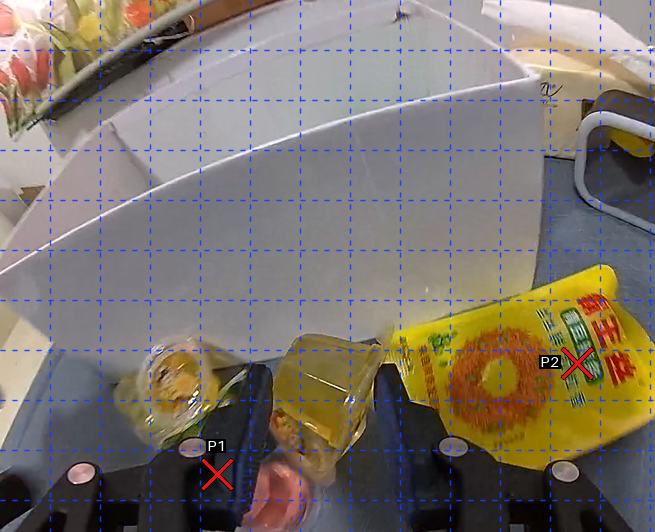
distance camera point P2 0.129 m, roughly.
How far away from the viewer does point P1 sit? 0.068 m or so.
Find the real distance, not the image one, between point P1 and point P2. I get 0.141 m.
